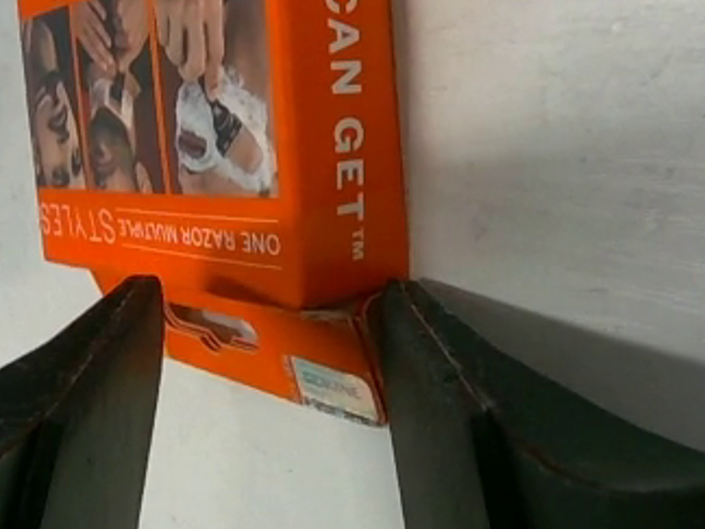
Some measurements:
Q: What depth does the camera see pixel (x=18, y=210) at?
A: 274 mm
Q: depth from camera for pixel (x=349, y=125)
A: 138 mm
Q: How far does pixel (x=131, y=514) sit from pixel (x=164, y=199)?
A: 62 mm
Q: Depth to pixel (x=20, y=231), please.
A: 275 mm
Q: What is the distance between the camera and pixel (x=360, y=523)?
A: 174 mm
